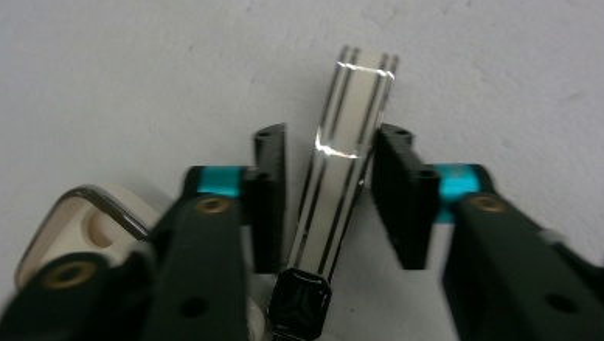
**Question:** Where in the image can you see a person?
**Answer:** Not in view.

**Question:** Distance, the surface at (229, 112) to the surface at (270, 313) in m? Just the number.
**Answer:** 0.069

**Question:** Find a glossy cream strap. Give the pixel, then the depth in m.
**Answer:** (353, 107), 0.099 m

